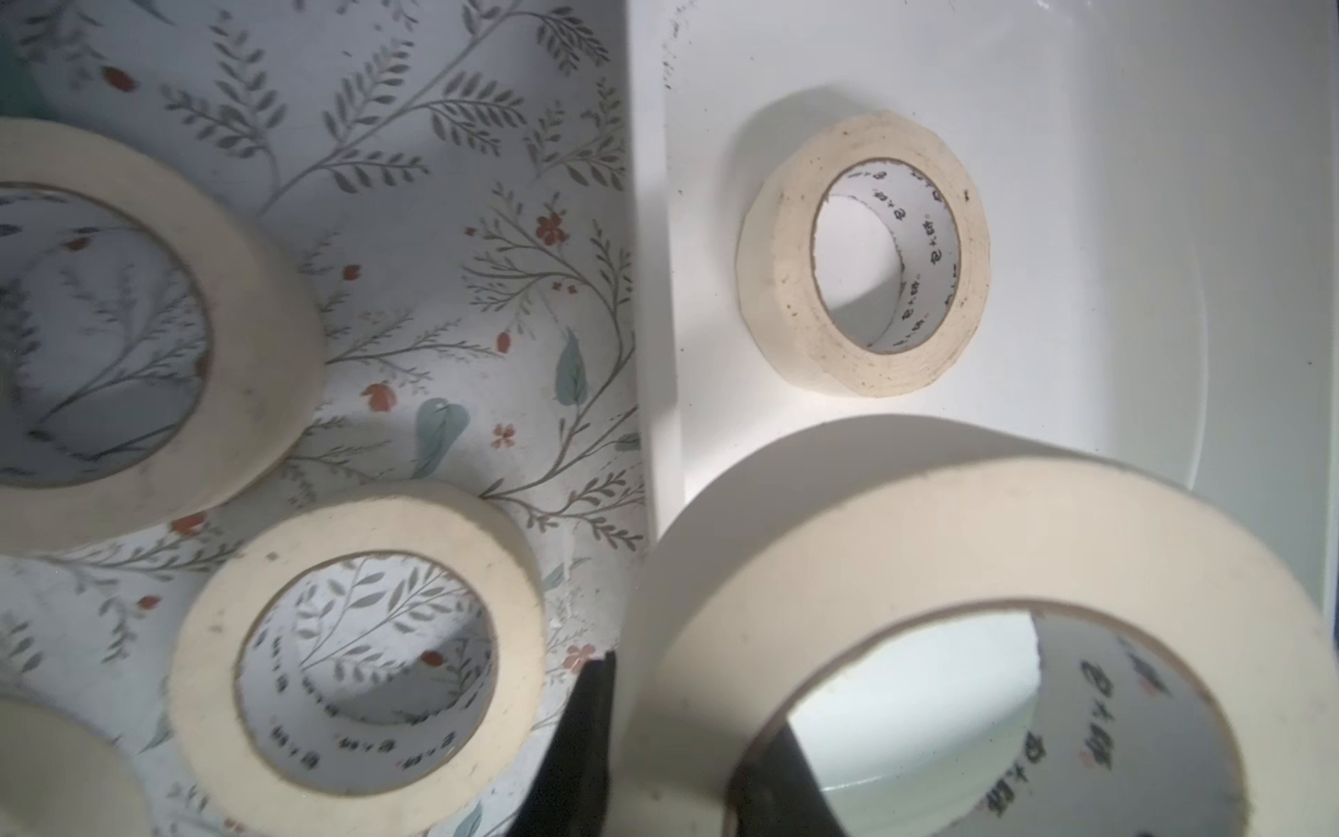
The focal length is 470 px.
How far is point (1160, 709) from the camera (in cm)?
8.0
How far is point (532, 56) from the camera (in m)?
0.199
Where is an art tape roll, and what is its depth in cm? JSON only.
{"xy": [876, 161], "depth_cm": 20.7}
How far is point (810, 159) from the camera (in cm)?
19.6
